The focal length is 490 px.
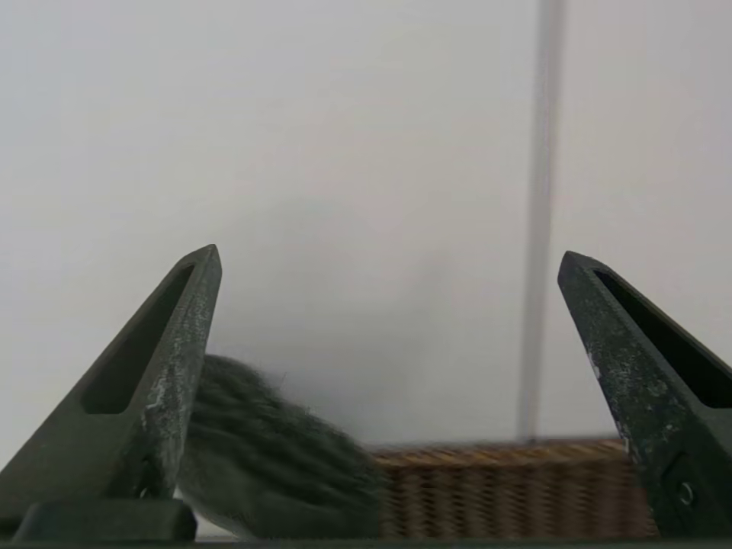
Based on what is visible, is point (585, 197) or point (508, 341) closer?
point (585, 197)

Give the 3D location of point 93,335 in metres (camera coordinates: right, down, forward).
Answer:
(-0.164, 0.037, 0.289)

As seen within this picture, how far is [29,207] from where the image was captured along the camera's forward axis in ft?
0.82

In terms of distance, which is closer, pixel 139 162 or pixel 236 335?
pixel 139 162

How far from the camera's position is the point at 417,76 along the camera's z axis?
0.21 m

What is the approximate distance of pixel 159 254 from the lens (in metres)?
0.26

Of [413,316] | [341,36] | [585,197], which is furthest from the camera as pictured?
[413,316]

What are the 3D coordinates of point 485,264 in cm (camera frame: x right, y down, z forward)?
(6.0, -0.5, 25.1)

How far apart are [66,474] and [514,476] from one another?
0.29 meters

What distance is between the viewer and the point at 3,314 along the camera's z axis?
285 mm

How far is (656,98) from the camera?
208 millimetres

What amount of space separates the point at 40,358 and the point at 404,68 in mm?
278

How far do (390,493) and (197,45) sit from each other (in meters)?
0.28

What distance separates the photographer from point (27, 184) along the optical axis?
0.24 metres

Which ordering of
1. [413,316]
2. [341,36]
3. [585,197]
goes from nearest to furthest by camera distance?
[341,36] → [585,197] → [413,316]

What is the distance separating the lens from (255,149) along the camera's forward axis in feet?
0.75

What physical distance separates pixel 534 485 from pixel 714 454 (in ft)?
0.84

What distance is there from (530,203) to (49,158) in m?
0.23

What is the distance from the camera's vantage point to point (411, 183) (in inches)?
9.14

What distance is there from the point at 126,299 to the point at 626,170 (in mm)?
265

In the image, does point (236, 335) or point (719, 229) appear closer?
point (719, 229)

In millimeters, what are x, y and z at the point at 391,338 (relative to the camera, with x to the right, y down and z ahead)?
(14, 36, 277)

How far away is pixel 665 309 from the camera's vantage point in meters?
0.26
